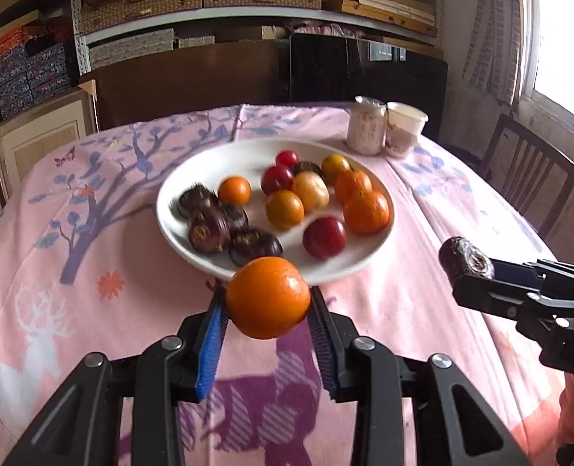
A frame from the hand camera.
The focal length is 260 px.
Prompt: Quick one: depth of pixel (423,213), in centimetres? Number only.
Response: 31.6

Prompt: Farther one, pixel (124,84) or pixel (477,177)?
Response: pixel (124,84)

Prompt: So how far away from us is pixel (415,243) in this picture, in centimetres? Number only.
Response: 27.5

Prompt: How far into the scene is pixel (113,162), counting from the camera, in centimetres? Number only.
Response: 36.7

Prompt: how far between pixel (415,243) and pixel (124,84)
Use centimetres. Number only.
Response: 118.5

